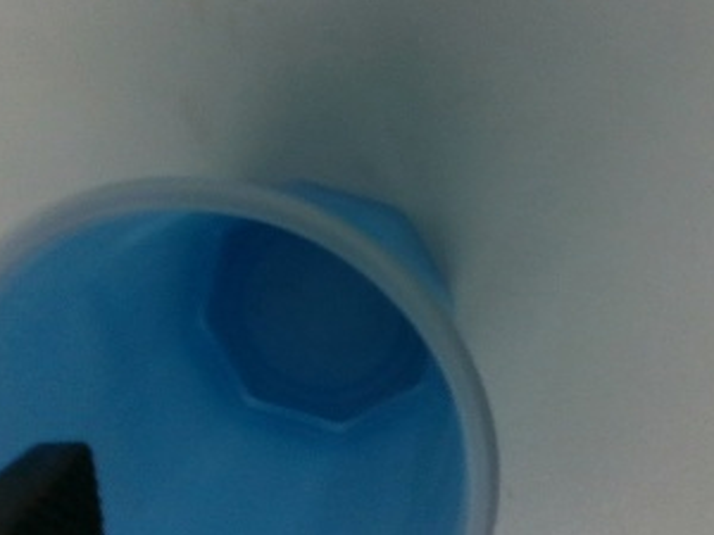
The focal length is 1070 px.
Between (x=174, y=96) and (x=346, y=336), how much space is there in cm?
5.2

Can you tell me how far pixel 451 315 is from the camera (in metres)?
0.19

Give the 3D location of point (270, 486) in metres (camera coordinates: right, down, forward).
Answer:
(-0.016, 0.039, 0.193)

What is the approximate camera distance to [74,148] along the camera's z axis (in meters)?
0.19

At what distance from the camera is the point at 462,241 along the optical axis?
18.6 centimetres

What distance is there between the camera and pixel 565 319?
187 millimetres

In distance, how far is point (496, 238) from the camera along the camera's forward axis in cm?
18.5

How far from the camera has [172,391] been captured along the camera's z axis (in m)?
0.19

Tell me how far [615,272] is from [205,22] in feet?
0.27

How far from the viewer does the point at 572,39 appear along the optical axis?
6.95 inches

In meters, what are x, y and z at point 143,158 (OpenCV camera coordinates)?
(-0.038, -0.019, 0.191)

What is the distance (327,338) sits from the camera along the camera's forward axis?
194mm

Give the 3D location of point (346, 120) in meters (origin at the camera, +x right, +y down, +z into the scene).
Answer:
(-0.002, -0.025, 0.185)

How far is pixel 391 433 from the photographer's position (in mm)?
197

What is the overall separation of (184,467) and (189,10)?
0.08 m

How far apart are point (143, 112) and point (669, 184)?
0.299 ft

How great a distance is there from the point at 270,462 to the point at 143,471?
0.90 inches
